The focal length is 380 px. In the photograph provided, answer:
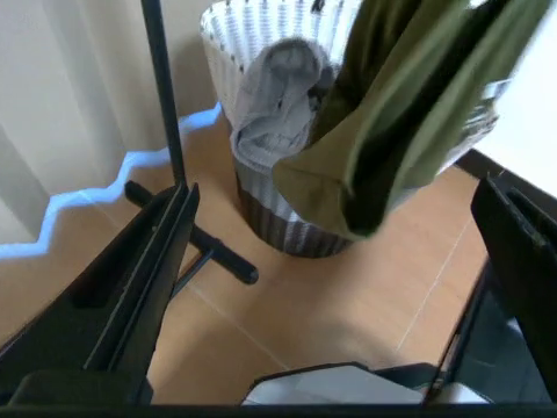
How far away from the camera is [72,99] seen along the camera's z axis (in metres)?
0.715

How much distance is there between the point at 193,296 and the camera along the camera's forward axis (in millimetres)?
830

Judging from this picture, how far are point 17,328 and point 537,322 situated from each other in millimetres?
902

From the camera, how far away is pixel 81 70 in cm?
70.1

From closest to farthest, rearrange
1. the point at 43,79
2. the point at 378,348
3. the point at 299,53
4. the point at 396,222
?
1. the point at 299,53
2. the point at 43,79
3. the point at 378,348
4. the point at 396,222

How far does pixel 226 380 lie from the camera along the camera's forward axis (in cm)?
74.7

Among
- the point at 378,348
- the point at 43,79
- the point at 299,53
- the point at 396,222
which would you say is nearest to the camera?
the point at 299,53

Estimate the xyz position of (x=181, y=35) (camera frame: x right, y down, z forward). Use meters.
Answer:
(-0.214, -0.387, 0.857)

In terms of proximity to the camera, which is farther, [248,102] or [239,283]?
[239,283]

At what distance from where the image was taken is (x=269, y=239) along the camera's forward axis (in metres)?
0.893

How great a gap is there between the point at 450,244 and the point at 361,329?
0.365m

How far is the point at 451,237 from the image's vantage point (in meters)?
1.005

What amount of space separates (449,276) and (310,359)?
0.422m

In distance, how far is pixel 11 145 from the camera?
73.0cm

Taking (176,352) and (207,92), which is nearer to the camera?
(176,352)

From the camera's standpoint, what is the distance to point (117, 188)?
953mm

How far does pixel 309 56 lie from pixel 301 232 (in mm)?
424

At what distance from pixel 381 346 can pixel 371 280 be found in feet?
0.508

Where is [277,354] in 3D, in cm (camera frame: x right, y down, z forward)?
(-0.1, 29.8, 78.1)

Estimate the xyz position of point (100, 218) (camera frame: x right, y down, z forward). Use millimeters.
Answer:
(-414, 22, 915)

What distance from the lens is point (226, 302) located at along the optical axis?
2.720ft

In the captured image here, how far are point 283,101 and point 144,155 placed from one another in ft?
1.961

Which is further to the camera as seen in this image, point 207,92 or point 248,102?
point 207,92
